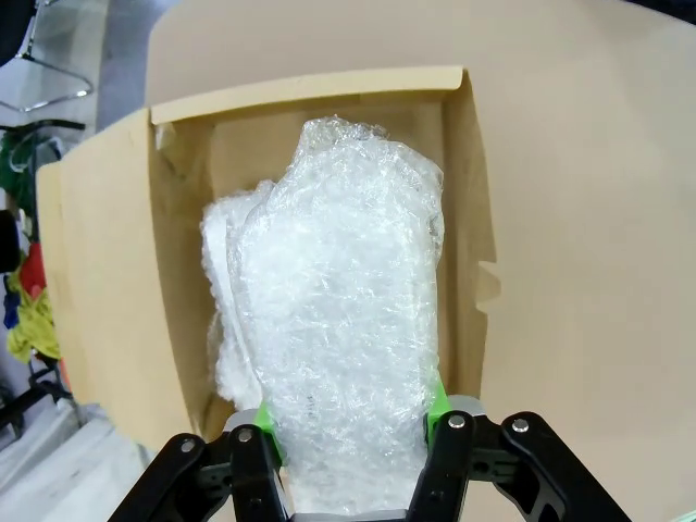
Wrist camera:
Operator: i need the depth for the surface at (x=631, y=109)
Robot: About 0.252 meters.
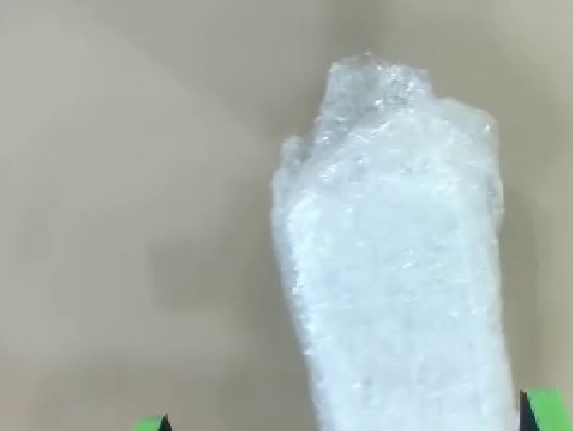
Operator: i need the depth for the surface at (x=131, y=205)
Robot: About 0.248 meters.
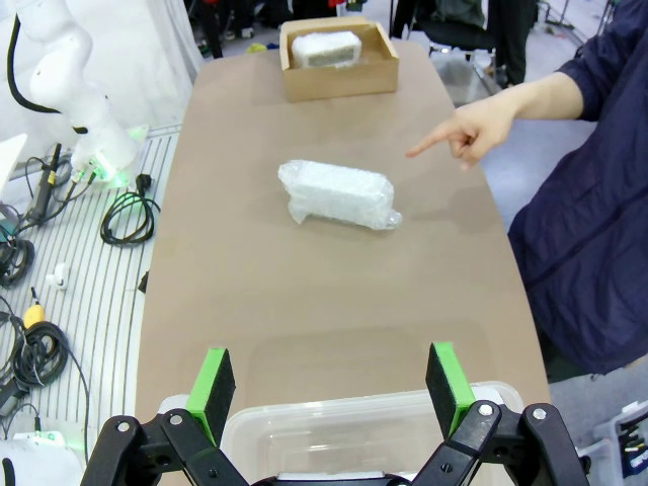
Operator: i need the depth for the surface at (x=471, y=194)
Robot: About 0.608 meters.
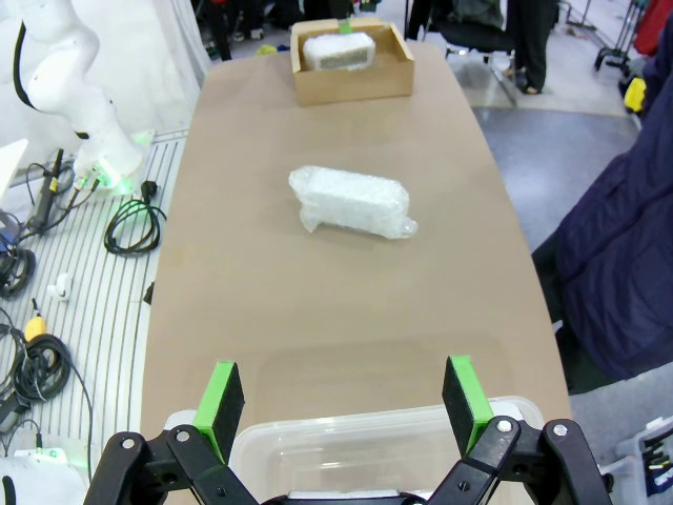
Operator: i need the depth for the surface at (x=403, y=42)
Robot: About 0.720 meters.
